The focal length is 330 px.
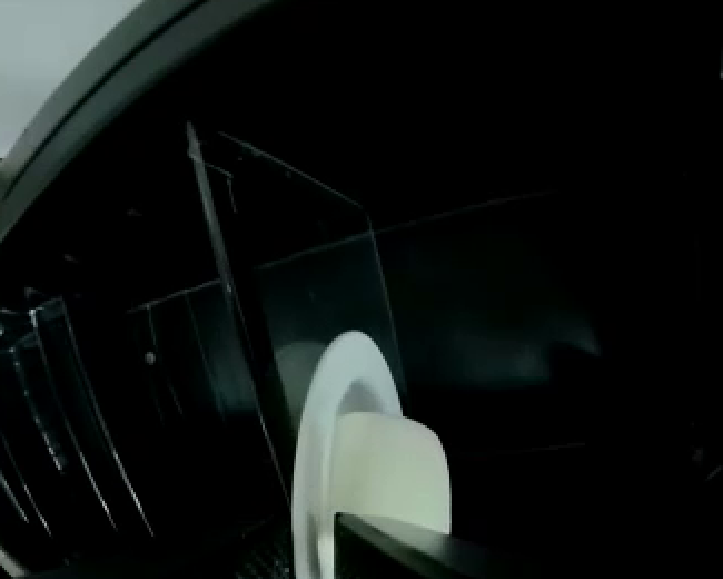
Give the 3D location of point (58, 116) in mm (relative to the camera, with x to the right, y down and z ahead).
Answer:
(-93, -60, 79)

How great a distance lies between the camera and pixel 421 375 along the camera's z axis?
37.2 cm

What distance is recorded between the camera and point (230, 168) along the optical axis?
105mm

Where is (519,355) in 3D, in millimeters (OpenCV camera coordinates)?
(167, 65, 338)

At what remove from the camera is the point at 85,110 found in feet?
0.249

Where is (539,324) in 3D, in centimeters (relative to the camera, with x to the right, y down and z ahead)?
(18.1, 3.1, 32.7)

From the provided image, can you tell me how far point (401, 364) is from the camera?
37.5 centimetres

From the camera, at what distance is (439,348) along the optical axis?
362mm

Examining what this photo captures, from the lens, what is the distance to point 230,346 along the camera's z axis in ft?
1.388

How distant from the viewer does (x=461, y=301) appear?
1.143 feet

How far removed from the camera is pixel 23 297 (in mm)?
184

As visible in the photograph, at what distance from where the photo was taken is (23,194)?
90 millimetres
